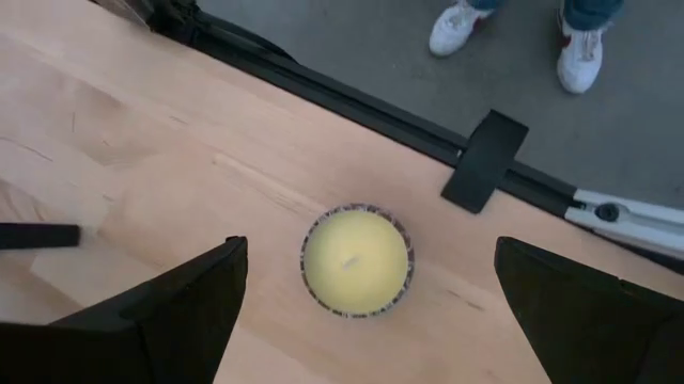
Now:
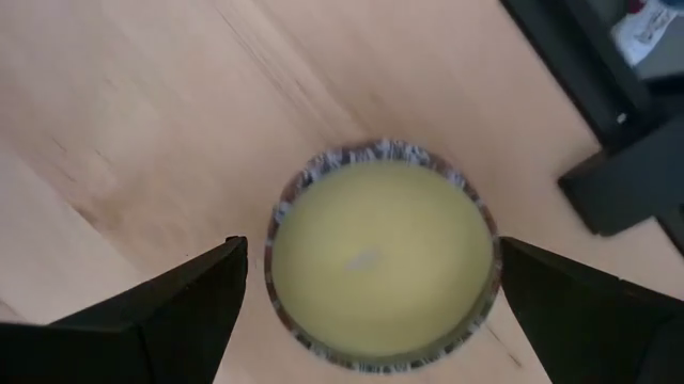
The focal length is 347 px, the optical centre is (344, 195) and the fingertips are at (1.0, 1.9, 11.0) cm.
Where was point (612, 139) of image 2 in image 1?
[459, 164]
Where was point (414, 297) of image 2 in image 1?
[375, 275]
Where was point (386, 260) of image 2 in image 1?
[356, 261]
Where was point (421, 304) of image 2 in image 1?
[379, 277]
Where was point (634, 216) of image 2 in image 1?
[485, 194]
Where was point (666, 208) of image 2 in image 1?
[498, 183]
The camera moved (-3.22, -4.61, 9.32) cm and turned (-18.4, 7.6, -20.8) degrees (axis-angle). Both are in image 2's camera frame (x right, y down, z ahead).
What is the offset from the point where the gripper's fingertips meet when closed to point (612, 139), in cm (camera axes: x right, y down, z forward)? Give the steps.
Same point in image 1: (459, 164)
Lens distortion: small
Corrected for the turn = (459, 164) rotated by (18.4, -7.6, 20.8) degrees = (440, 88)
Shift in x = 440 − 612 = -172 px
Pixels from centre = 440 − 344 = 96 px
Depth = (focal length × move right − pixels from centre × move ahead) ÷ shift = (347 × (-3.22) − 96 × 9.32) ÷ (-172) = (-1117.34 − 894.72) ÷ (-172) = -2012.06 ÷ (-172) = 11.7 cm
Right of the camera ≈ 9.2 cm
Down from the camera ≈ -1.9 cm
From the fingertips = (right, down, depth) − fingertips = (9.2, -1.9, 11.7) − (1.0, 1.9, 11.0) = (8.2, -3.8, 0.7) cm
If I closed now, would that point be between the fingertips? no
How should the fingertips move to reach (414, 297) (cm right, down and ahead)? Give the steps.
Same point in image 1: (375, 275)
Lens distortion: small
Corrected for the turn = (375, 275) rotated by (18.4, -7.6, 20.8) degrees = (319, 162)
Shift in y = 162 − 297 = -135 px
Pixels from centre = 162 − 195 = -33 px
Depth = (focal length × move down − pixels from centre × move ahead) ÷ shift = (347 × (-4.61) − (-33) × 9.32) ÷ (-135) = (-1599.67 − (-307.56)) ÷ (-135) = -1292.11 ÷ (-135) = 9.6 cm
Right of the camera = (x − centre x) × depth ÷ focal length = (414 − 344) × 9.6 ÷ 347 = 1.9 cm
Down from the camera = (y − centre y) × depth ÷ focal length = (297 − 195) × 9.6 ÷ 347 = 2.8 cm
From the fingertips = (right, down, depth) − fingertips = (1.9, 2.8, 9.6) − (1.0, 1.9, 11.0) = (0.9, 0.9, -1.4) cm
If I closed now, would that point be between the fingertips? yes
